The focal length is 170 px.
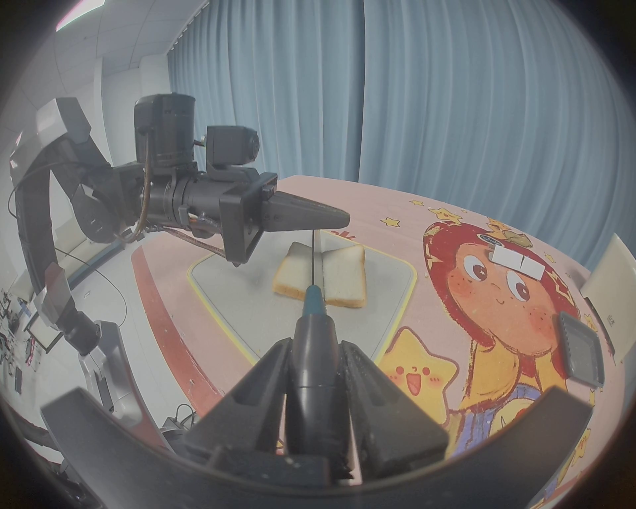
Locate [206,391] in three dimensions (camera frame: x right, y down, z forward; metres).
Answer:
(-0.088, 0.108, 0.098)

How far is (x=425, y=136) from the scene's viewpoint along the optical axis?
2.254 ft

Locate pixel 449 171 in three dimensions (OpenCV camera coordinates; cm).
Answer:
(66.2, -42.1, 68.4)

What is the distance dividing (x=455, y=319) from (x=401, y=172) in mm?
914

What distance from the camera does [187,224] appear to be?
11.8 centimetres

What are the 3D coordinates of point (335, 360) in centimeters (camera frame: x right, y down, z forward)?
(0.8, 4.6, 6.8)

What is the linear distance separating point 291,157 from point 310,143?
0.227 meters

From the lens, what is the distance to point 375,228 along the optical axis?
287mm

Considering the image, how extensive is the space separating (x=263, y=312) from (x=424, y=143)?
3.408 ft

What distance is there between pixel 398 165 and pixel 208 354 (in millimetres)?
1041

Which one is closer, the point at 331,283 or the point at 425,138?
the point at 331,283

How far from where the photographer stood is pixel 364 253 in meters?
0.210

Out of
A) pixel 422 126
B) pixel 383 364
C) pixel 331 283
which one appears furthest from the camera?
pixel 422 126

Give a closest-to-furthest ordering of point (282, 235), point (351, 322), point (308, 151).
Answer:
point (351, 322), point (282, 235), point (308, 151)

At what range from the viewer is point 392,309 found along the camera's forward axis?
6.24 inches

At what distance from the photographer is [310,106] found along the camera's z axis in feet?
2.913

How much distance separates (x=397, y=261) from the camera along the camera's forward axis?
21.5cm

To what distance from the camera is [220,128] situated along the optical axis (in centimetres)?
9.9

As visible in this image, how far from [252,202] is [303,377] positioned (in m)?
0.109

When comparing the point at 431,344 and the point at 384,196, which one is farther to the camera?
the point at 384,196

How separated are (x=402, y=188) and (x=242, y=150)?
0.986 metres

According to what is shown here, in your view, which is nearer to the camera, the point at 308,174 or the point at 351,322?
the point at 351,322

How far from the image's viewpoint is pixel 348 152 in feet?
2.972
